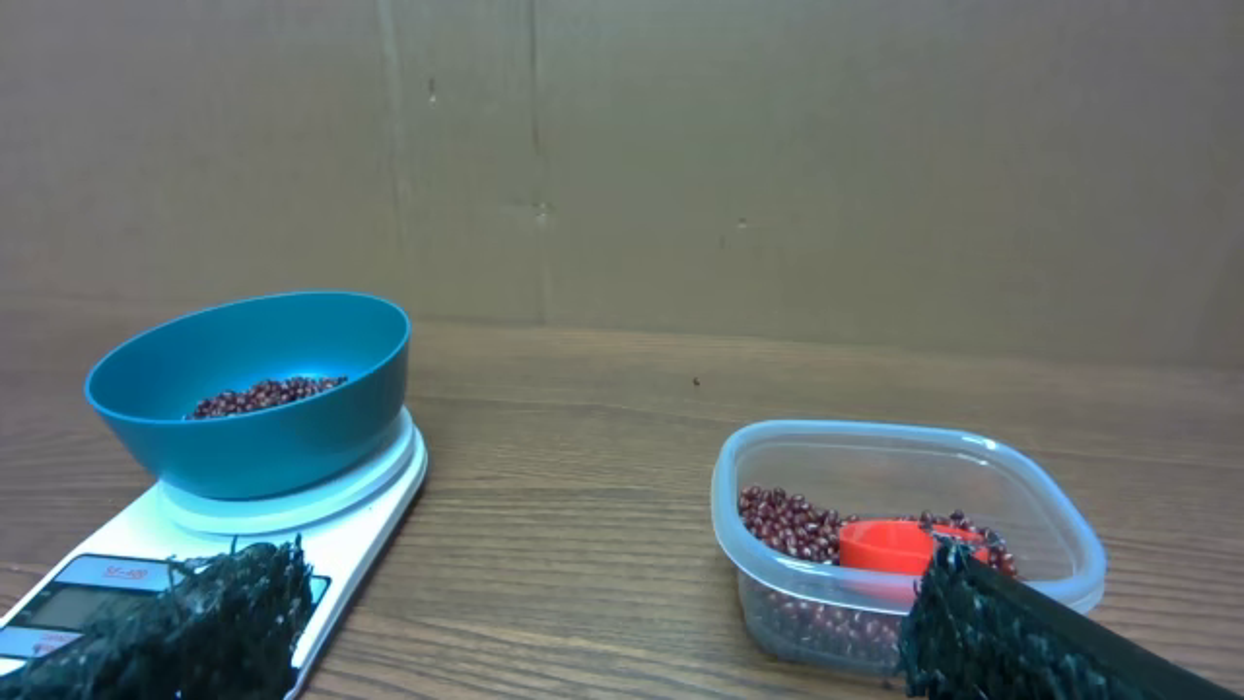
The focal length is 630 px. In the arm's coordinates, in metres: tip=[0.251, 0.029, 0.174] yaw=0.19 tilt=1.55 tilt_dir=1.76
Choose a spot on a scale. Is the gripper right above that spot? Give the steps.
Scale: at (117, 574)
Spot straight below the gripper: below the image
Error right in the image ≈ -0.250 m
Error up in the image ≈ 0.161 m
Image right, in the arm's axes = (cos(yaw), sin(yaw)) = (cos(0.19), sin(0.19)) = (0.982, 0.189)
Image up, in the arm's axes = (-sin(yaw), cos(yaw)) = (-0.189, 0.982)
Move = error right × image right + error up × image up = -0.250 × (0.982, 0.189) + 0.161 × (-0.189, 0.982) = (-0.276, 0.111) m
Goal = tip + move = (0.251, 0.029) + (-0.276, 0.111) = (-0.025, 0.140) m
Distance to move = √((-0.276)² + 0.111²) = 0.297 m
Lined up (within 0.02 m)? 0.297 ≥ 0.02, so no
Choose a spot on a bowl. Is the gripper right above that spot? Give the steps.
Bowl: at (253, 393)
Spot straight below the gripper: below the image
Error right in the image ≈ -0.233 m
Error up in the image ≈ 0.279 m
Image right, in the arm's axes = (cos(yaw), sin(yaw)) = (cos(0.19), sin(0.19)) = (0.982, 0.189)
Image up, in the arm's axes = (-sin(yaw), cos(yaw)) = (-0.189, 0.982)
Move = error right × image right + error up × image up = -0.233 × (0.982, 0.189) + 0.279 × (-0.189, 0.982) = (-0.282, 0.230) m
Goal = tip + move = (0.251, 0.029) + (-0.282, 0.230) = (-0.031, 0.259) m
Distance to move = √((-0.282)² + 0.230²) = 0.364 m
Lined up (within 0.02 m)? 0.364 ≥ 0.02, so no
